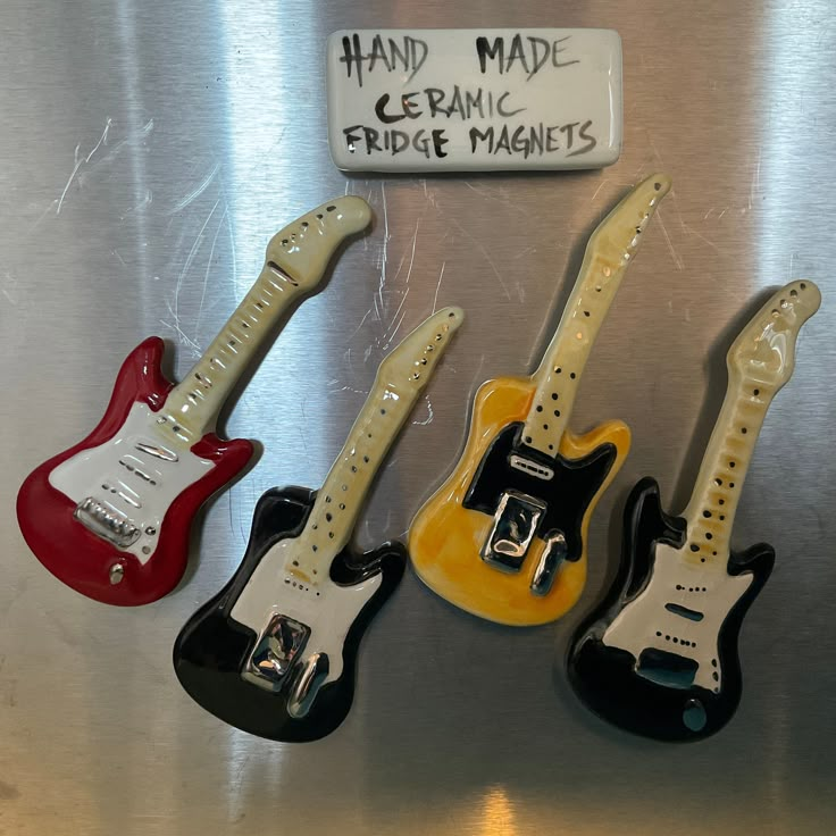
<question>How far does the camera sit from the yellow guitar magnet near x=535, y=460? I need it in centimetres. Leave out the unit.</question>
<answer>19.7</answer>
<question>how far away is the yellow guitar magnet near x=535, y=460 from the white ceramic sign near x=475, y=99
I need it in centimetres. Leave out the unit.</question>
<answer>7.5</answer>
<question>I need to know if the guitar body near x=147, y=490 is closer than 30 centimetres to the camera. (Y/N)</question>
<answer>Y</answer>
